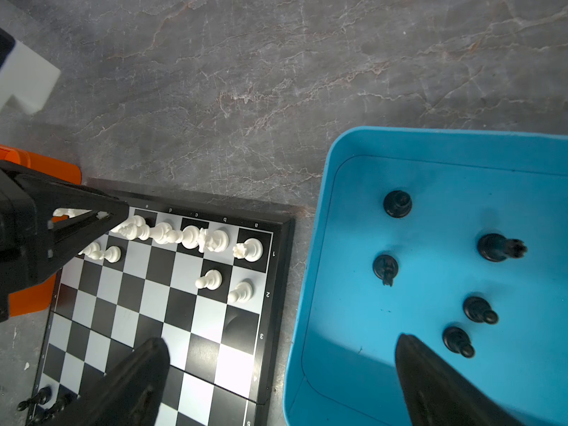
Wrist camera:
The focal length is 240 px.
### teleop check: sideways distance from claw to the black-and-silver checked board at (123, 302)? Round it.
Relative to the jaws, the side-to-side position of the black-and-silver checked board at (123, 302) is 0.16 m left.

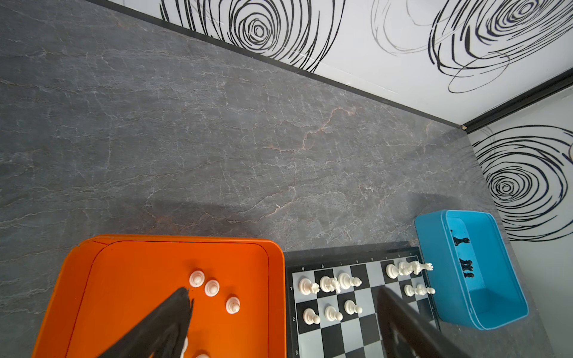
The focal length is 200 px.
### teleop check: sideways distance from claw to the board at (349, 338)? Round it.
Relative to the jaws, the side-to-side position of the board at (349, 338) is 0.09 m right.

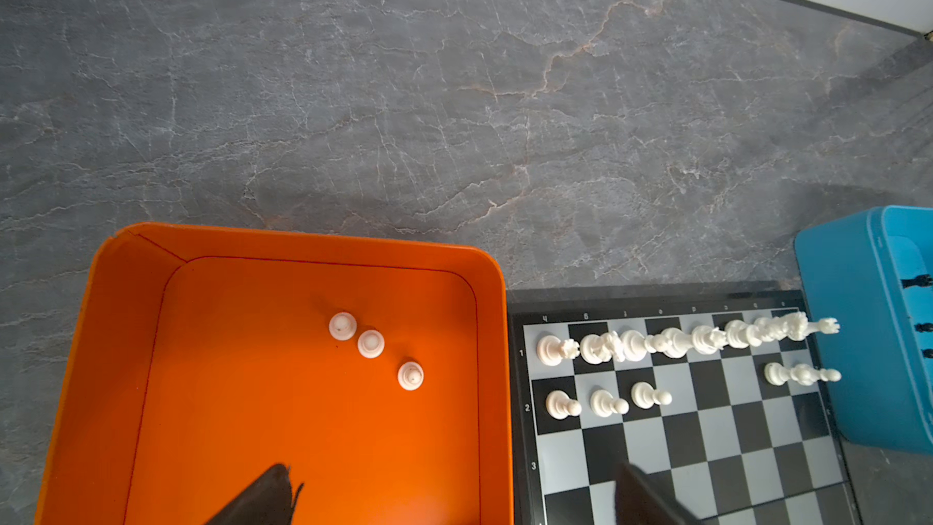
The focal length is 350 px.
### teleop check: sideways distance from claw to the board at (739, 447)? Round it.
Relative to the jaws, the side-to-side position of the board at (739, 447) is 0.21 m right.

